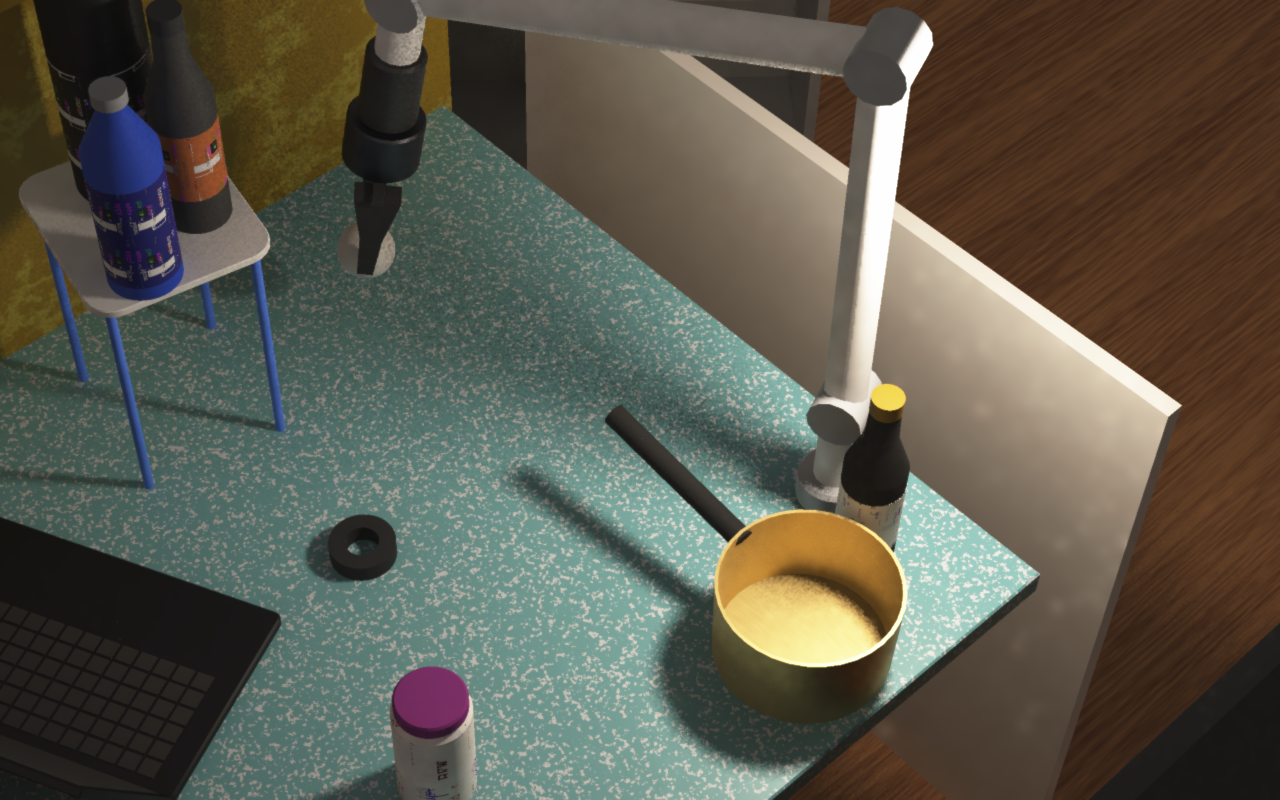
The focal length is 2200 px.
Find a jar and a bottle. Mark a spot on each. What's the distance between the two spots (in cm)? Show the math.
Jar: pixel (433, 736), depth ~ 179.1 cm
Bottle: pixel (877, 468), depth ~ 194.4 cm
Difference in the image plane ~ 43.4 cm
Depth difference = 194.4 - 179.1 = 15.3 cm
Distance = sqrt(difference in the image plane**2 + depth difference**2) = sqrt(43.4**2 + 15.3**2) = 46.0 cm
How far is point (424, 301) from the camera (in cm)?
227.8
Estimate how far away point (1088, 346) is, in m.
2.088
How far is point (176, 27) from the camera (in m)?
1.811
